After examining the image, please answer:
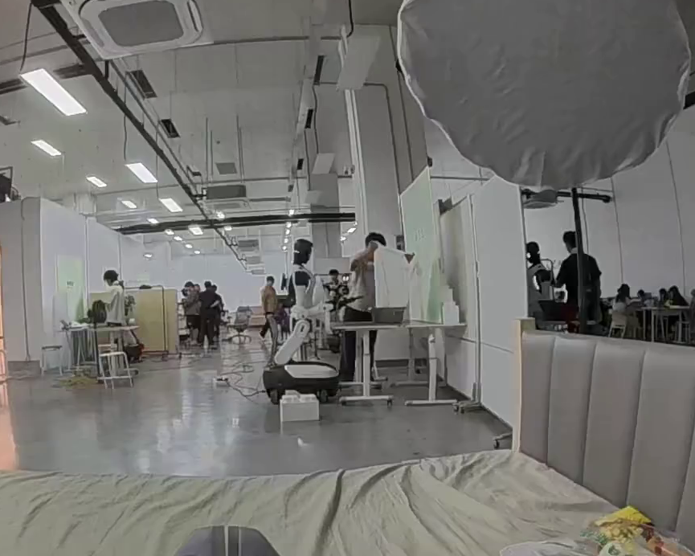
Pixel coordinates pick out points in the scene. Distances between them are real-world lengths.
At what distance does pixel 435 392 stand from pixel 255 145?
5.741m

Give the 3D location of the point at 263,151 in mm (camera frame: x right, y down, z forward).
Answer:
(-1458, -2339, 8120)

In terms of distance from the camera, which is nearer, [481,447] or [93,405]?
[481,447]

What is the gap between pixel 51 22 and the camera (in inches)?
120.86

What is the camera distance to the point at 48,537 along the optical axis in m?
0.660

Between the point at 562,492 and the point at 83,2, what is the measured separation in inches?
151.51

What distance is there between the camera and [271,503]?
3.079 feet

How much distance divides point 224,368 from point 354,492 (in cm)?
536.7

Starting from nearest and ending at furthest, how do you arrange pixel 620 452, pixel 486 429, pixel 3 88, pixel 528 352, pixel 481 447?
1. pixel 620 452
2. pixel 528 352
3. pixel 481 447
4. pixel 486 429
5. pixel 3 88

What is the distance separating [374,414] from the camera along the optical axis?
3776mm

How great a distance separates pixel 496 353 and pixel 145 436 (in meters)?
2.724

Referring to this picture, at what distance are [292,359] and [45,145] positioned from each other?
6189mm

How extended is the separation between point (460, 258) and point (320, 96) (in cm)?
450.9

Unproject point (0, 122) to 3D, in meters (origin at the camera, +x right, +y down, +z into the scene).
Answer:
(-5.672, -2.939, 5.980)

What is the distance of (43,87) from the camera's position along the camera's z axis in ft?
12.244

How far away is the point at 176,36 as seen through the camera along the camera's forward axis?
3338mm

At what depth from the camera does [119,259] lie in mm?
7048

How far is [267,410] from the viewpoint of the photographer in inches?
156.27

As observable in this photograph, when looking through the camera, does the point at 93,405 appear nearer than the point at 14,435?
No

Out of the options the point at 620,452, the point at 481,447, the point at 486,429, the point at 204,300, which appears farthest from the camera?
the point at 204,300

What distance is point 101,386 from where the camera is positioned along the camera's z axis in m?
5.032

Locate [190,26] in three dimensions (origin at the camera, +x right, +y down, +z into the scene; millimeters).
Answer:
(-1142, -2098, 3242)

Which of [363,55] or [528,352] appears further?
[363,55]
